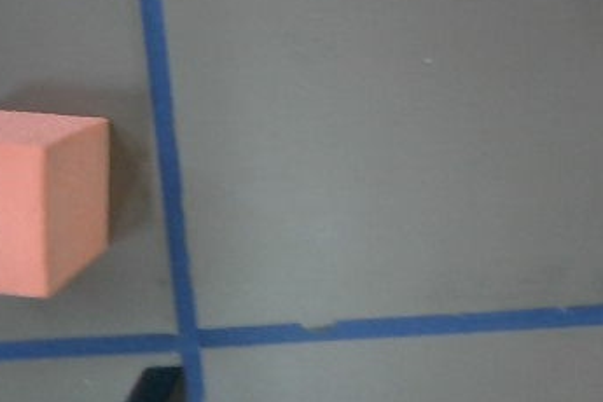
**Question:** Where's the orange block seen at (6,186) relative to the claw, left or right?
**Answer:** left

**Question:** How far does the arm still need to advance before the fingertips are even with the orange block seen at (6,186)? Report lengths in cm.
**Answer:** 14.9

